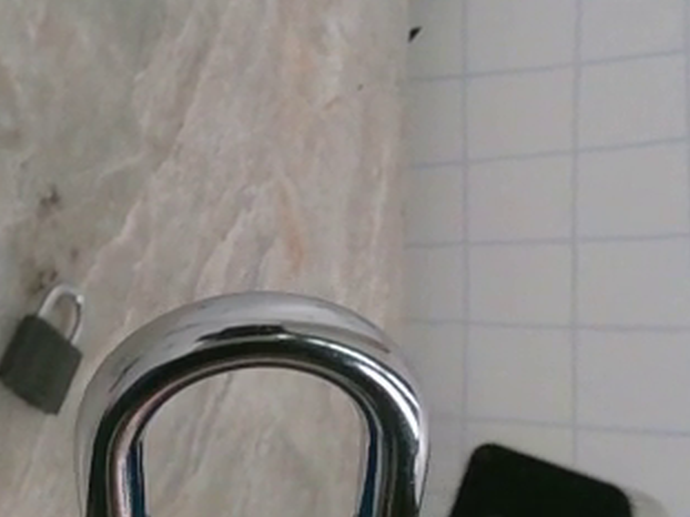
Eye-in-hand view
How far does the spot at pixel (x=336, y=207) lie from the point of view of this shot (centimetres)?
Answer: 58.5cm
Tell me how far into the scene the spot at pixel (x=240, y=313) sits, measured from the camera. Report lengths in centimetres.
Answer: 8.2cm
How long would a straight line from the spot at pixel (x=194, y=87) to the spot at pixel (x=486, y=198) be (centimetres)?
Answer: 37.2cm
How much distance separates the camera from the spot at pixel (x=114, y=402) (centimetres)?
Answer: 7.9cm
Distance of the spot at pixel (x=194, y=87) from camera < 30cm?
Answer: No
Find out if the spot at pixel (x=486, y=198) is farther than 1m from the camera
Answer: No
